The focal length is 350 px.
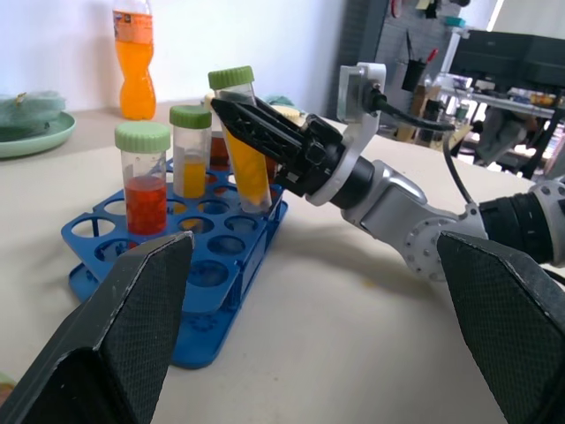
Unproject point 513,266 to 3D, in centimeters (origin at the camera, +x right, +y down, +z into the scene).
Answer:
(4.8, 1.1, 7.1)

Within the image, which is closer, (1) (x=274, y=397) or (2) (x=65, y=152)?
(1) (x=274, y=397)

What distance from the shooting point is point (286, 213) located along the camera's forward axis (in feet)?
1.27

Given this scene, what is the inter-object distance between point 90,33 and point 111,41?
38mm

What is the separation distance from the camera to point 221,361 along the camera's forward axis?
0.680 ft

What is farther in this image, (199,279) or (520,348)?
(199,279)

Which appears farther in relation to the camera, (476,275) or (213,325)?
(213,325)

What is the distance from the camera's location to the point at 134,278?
0.07 meters

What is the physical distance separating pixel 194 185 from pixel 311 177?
3.95 inches

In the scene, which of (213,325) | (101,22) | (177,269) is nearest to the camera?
(177,269)

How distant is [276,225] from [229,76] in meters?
0.15

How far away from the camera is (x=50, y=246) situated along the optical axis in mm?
276

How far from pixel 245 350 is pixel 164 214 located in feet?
0.36

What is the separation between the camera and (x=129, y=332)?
0.209 feet

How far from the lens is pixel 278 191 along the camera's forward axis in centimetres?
32.6

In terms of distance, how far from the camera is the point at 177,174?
0.953 ft

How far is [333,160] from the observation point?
26.4 cm

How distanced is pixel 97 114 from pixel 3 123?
204 millimetres

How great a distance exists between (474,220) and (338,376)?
6.09 inches

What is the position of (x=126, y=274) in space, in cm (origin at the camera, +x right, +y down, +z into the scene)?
(-3.1, 1.2, 6.9)

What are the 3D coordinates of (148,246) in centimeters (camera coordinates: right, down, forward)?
(-3.1, 0.7, 7.9)

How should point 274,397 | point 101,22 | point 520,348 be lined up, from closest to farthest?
point 520,348 < point 274,397 < point 101,22

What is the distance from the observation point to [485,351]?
0.08 meters
